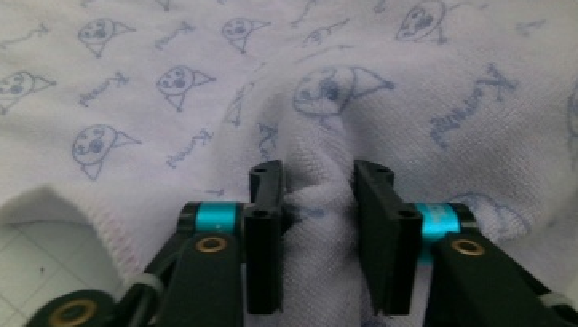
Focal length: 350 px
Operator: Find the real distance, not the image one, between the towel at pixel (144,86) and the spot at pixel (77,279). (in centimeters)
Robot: 9.9 cm
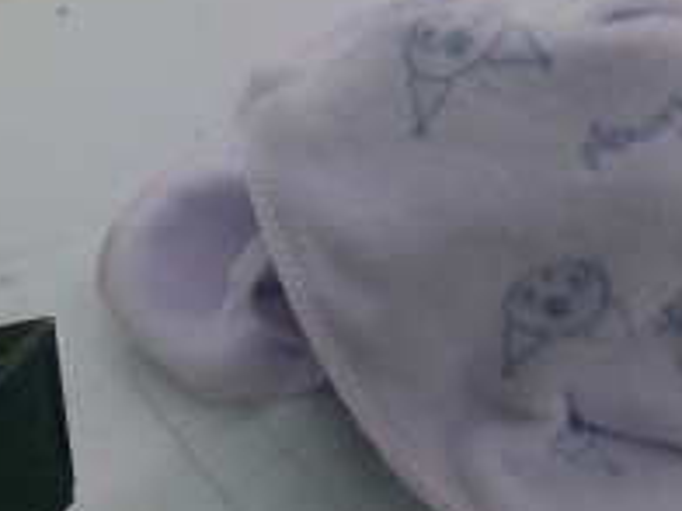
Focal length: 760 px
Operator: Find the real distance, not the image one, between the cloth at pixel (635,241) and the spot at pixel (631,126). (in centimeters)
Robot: 2.2 cm
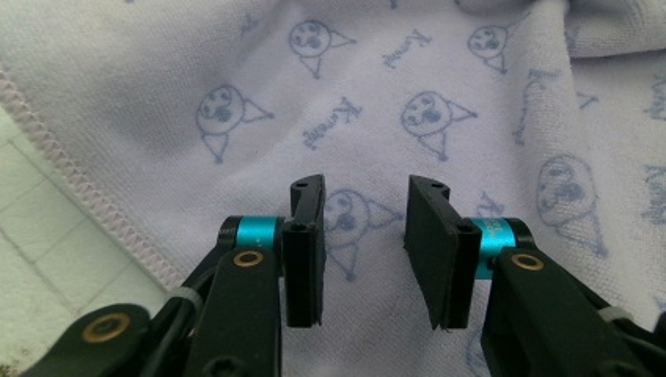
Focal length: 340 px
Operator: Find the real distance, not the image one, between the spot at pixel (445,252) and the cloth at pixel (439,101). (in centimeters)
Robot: 6.7 cm
